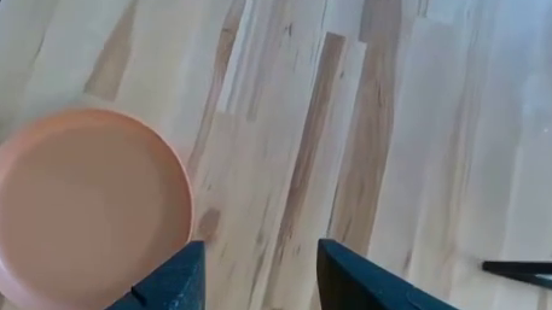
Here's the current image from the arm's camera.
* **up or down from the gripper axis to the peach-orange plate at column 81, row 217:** down
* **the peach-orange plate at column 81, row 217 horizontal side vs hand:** left
